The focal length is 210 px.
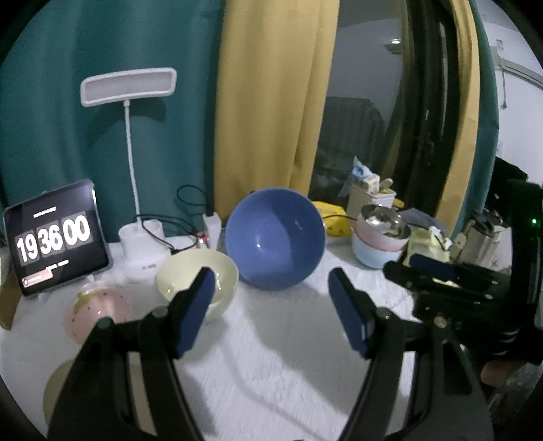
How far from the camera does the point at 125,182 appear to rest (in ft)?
1.055

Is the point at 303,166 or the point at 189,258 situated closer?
the point at 189,258

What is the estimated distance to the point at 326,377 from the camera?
0.205m

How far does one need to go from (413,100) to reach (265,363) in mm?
1289

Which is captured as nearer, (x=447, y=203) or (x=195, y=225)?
(x=195, y=225)

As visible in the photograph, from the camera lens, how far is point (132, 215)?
359 mm

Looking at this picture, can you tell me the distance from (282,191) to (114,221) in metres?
0.354

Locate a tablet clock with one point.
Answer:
[54, 241]

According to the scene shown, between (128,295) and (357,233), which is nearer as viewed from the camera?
(128,295)

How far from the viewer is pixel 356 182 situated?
1.646 feet

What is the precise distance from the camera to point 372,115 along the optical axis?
0.955 m

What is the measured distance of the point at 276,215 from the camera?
1.348ft

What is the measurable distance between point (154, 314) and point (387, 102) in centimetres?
134.4

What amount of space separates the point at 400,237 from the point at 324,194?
0.517 meters

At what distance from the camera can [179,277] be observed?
0.987 ft

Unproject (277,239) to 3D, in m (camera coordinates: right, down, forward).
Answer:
(0.015, 0.040, 0.413)

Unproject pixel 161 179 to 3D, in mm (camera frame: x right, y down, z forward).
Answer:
(-213, -77, 364)

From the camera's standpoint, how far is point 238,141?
14.35 inches

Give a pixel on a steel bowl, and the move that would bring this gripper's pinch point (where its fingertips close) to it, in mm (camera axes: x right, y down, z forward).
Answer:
(383, 222), offset (245, -28, 270)

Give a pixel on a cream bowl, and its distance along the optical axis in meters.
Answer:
(180,273), 0.303 meters

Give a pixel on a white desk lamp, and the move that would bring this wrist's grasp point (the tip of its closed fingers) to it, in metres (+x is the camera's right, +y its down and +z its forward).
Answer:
(139, 244), offset (-0.242, 0.012, 0.201)

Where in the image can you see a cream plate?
(57, 383)

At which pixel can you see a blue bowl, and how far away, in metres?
(275, 237), 0.413 metres
